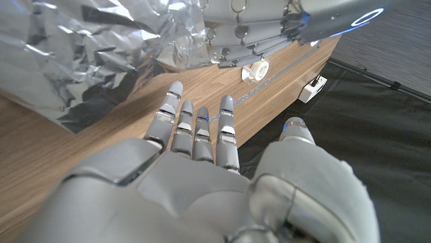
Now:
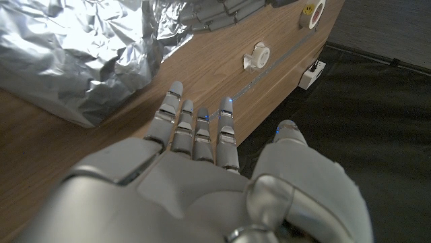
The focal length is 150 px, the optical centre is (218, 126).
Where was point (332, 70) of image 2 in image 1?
[333, 87]
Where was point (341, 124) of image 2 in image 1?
[337, 141]
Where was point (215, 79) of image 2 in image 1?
[212, 88]
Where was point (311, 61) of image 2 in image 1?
[312, 76]
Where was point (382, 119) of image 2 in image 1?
[379, 140]
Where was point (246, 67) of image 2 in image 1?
[244, 78]
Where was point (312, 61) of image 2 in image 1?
[314, 76]
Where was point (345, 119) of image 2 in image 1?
[342, 136]
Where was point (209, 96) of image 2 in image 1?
[205, 103]
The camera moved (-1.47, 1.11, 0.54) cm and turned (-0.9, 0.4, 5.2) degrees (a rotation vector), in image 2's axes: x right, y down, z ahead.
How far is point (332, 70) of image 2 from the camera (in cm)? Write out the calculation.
Match in image 1: (333, 87)
Lens distortion: small
Without the rotation = (333, 87) rotated by (0.9, -0.4, -5.2) degrees = (328, 74)
Parallax in x = 328 - 332 = -4 px, too small to triangulate
Estimated depth: about 73.5 cm
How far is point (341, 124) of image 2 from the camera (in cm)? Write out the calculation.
Match in image 1: (337, 141)
Lens distortion: small
Without the rotation = (337, 141) rotated by (0.9, -0.4, -5.2) degrees = (336, 128)
Parallax in x = 336 - 341 = -5 px, too small to triangulate
Estimated depth: about 58.6 cm
